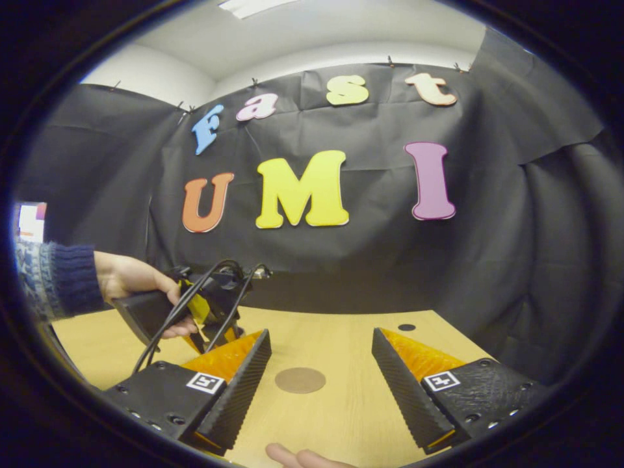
The distance between the lens and the surface at (478, 342) is twenty inches.
The image puts the surface at (391, 102) at a depth of twenty-seven inches.
The estimated depth of the surface at (272, 176) from the camera is thirty-two inches.
In camera coordinates, the surface at (374, 89) has a depth of twenty-eight inches.
From the lens, the surface at (184, 198) is about thirty-eight inches away.
When the surface at (313, 84) and the surface at (338, 275) are compared by camera distance, the farther is the surface at (313, 84).
